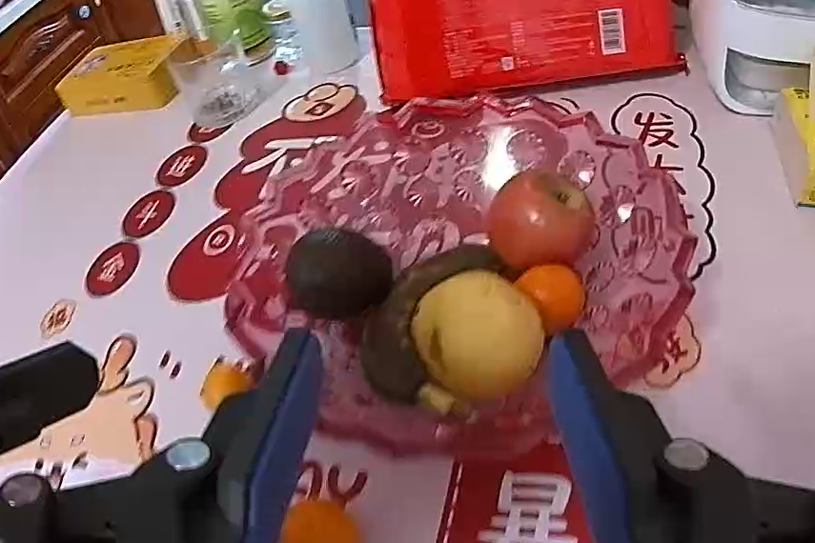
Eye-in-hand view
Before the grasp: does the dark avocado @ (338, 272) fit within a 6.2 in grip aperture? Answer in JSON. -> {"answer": true}
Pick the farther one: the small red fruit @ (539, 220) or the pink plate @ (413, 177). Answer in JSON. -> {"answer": "pink plate"}
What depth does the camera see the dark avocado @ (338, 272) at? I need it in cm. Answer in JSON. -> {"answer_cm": 32.3}
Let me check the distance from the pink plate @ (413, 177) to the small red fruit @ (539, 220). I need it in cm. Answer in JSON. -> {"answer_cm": 12.3}
